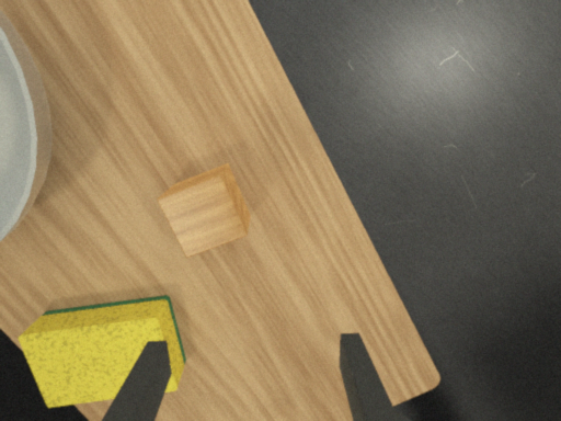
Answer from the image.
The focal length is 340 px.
**How far to the left or right of where the gripper is pointing is the sponge seen at (98, 348)?**
0.121 meters to the left

**Lateral offset direction of the block seen at (206, 211) relative to the TCP: left or right?**
Left

**Gripper-to-surface at (245, 79) alignment offset, please.**
0.009 meters to the left; 0.114 meters up

